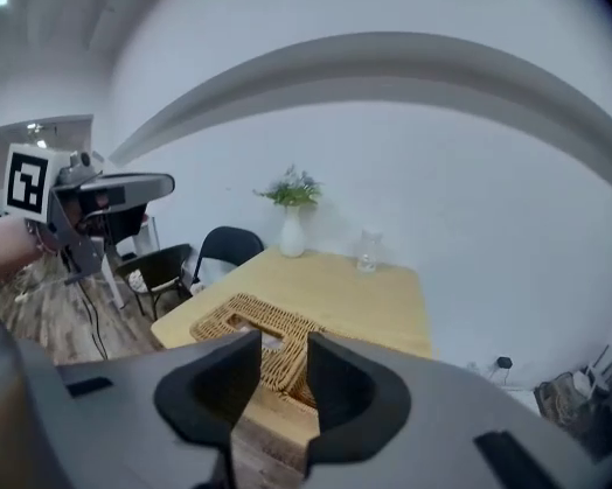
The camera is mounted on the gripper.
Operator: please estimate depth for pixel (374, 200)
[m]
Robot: Roughly 0.608m
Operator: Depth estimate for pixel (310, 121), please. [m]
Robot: Roughly 0.599m
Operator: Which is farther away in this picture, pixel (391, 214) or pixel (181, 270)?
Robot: Pixel (181, 270)
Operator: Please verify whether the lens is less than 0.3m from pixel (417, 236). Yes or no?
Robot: No
